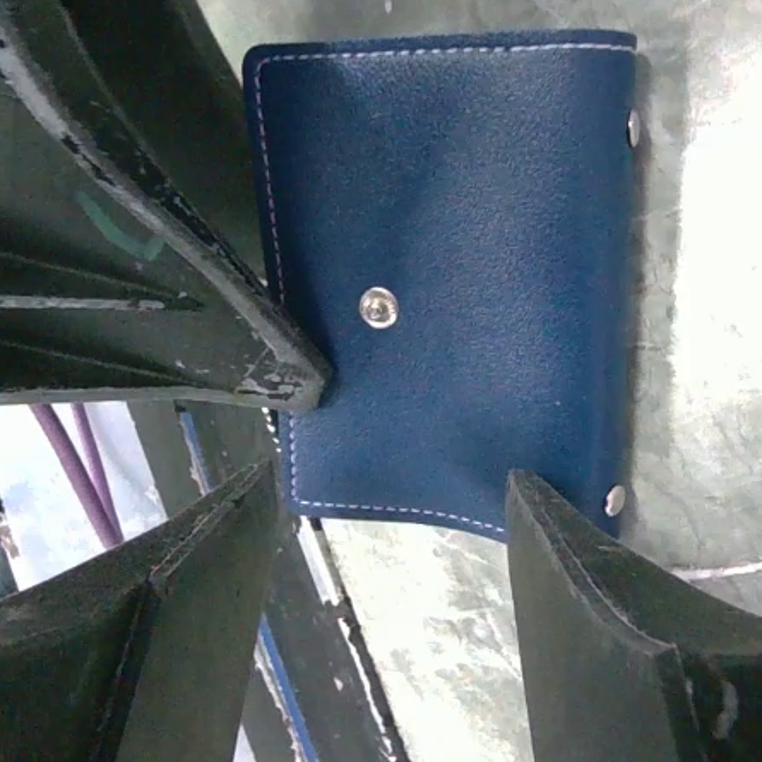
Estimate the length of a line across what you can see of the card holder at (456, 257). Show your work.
True size ≈ 10.0 cm
Edges: (438, 36), (464, 529)
Size in the image = √((464 − 438)² + (529 − 36)²) = 494 px
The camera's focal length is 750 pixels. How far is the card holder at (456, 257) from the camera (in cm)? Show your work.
Distance from the camera = focal length × true size / size in the image = 750 × 10.0 / 494 = 15.2 cm
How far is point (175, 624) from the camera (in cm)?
8.8
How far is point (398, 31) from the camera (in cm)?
18.1
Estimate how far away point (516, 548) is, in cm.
13.0
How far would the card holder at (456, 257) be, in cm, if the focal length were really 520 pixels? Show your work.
Distance from the camera = focal length × true size / size in the image = 520 × 10.0 / 494 = 10.5 cm
